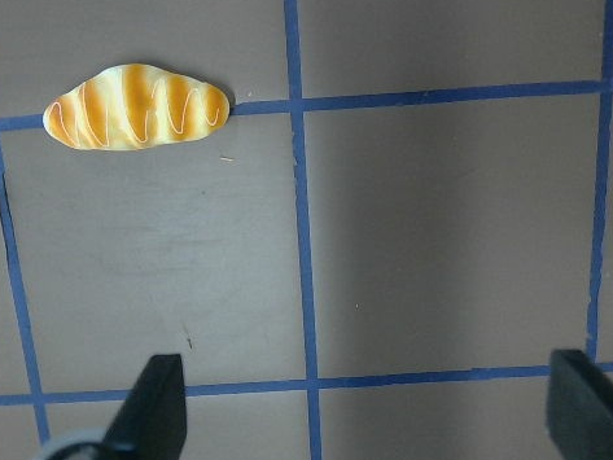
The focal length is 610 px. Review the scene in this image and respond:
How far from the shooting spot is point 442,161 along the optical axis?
48.0 cm

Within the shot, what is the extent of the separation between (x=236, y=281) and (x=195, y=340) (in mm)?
65

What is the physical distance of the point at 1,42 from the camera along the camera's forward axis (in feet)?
1.525

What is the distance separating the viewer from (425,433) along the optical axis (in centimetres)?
54.4

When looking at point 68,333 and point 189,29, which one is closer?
point 189,29

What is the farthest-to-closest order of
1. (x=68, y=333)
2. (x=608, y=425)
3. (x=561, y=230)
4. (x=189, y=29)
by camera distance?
(x=68, y=333), (x=561, y=230), (x=189, y=29), (x=608, y=425)

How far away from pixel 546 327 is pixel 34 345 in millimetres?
440

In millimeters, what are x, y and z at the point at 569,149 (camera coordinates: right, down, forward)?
(209, -64, 474)

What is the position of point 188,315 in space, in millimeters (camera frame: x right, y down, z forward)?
(-100, 73, 520)

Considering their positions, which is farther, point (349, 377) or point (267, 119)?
point (349, 377)

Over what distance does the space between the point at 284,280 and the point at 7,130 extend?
25.0cm

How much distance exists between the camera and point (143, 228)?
501 mm

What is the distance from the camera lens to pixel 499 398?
533mm

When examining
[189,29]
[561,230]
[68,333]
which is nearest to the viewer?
[189,29]

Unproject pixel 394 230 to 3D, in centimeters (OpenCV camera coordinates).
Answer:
(7.2, 0.0, 49.6)

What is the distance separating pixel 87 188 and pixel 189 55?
0.136 meters

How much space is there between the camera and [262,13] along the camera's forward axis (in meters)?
0.454

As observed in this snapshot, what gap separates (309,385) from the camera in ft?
1.751

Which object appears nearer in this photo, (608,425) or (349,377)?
(608,425)

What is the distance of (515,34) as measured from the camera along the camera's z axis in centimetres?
45.2

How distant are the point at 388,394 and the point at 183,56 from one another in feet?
1.086

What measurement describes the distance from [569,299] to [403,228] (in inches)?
6.11

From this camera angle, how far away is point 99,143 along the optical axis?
1.493ft
